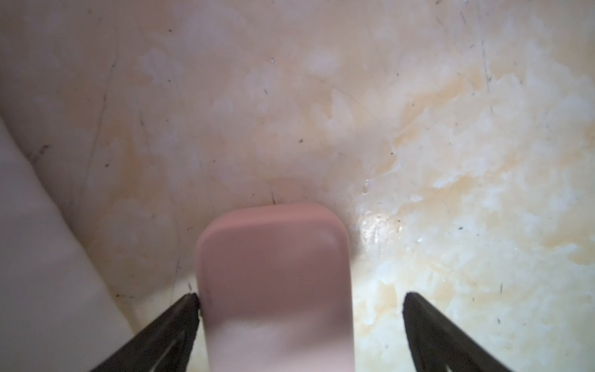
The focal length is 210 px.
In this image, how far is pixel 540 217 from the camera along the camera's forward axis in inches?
5.11

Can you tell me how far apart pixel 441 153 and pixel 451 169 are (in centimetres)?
1.1

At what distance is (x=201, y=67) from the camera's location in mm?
106

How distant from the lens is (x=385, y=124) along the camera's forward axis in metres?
0.116

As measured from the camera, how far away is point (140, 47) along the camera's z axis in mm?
103

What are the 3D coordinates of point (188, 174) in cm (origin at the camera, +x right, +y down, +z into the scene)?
(-5.8, -0.6, 11.4)

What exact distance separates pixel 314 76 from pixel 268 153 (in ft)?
0.145

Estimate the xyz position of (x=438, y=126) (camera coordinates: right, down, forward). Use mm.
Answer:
(78, -31, 118)

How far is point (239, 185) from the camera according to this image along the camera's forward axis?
0.382 ft

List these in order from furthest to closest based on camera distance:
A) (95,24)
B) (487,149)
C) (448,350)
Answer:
(487,149), (95,24), (448,350)

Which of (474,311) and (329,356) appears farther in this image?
(474,311)

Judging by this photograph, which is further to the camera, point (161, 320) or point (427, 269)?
point (427, 269)

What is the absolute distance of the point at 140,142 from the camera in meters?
0.110

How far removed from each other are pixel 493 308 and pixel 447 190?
0.272 feet

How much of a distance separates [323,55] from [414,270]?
12.7 cm

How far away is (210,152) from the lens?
113 millimetres

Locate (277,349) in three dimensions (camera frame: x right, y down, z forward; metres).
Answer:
(-0.009, 0.071, 0.099)

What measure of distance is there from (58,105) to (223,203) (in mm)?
91

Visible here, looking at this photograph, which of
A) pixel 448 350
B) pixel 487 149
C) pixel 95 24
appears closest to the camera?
pixel 448 350

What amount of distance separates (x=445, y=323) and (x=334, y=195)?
6.8cm

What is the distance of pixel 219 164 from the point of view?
11.4cm

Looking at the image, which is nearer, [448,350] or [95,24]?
[448,350]

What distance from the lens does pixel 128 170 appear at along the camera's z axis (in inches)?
4.40
